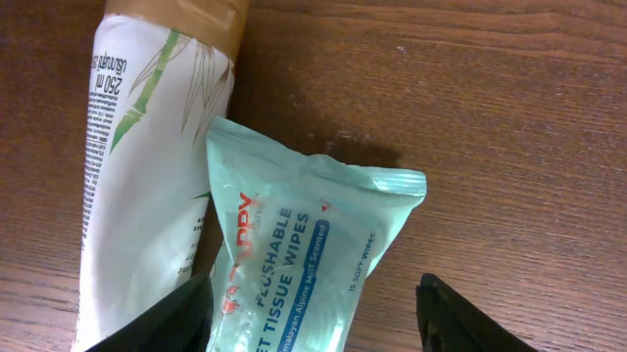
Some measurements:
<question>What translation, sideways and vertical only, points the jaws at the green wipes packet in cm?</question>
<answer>Right: 0.1 cm, up: 1.7 cm.</answer>
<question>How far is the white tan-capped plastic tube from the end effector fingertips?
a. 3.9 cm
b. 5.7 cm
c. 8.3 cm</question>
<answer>c.</answer>
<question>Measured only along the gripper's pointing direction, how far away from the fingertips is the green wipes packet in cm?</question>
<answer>1.8 cm.</answer>
